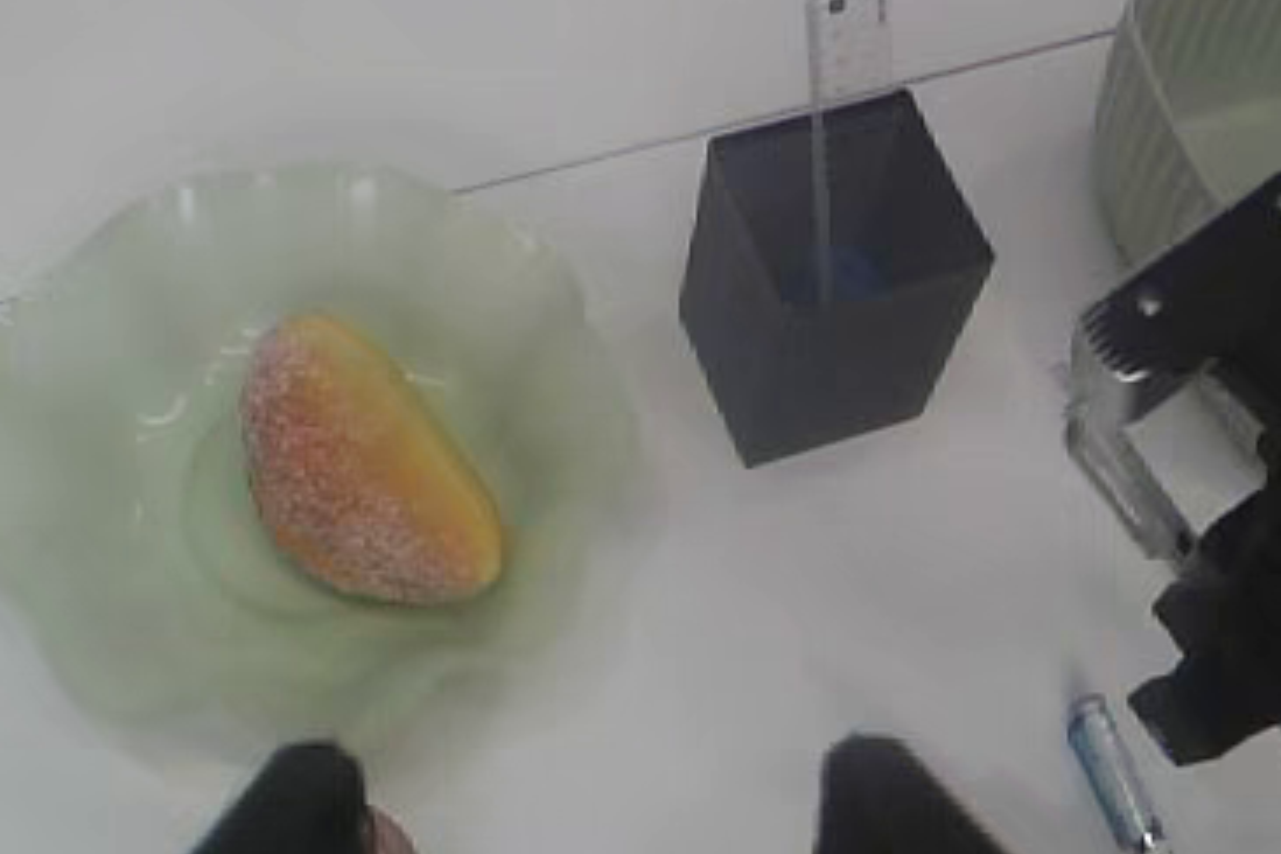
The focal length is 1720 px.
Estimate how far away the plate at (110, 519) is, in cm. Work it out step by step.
Actual size: about 20.1 cm
Edge pixels: (269, 727), (328, 167)
Size in pixels = sqrt((328 - 269)^2 + (727 - 167)^2) = 563 px
Distance from the camera = focal length * actual size / size in pixels = 1720 * 20.1 / 563 = 61.4 cm
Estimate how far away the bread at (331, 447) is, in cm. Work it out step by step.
Actual size: about 10.6 cm
Edge pixels: (257, 344), (442, 600)
Size in pixels = sqrt((442 - 257)^2 + (600 - 344)^2) = 316 px
Distance from the camera = focal length * actual size / size in pixels = 1720 * 10.6 / 316 = 57.7 cm
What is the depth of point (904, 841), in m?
0.10
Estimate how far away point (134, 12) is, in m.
0.72
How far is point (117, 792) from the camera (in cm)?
56.5
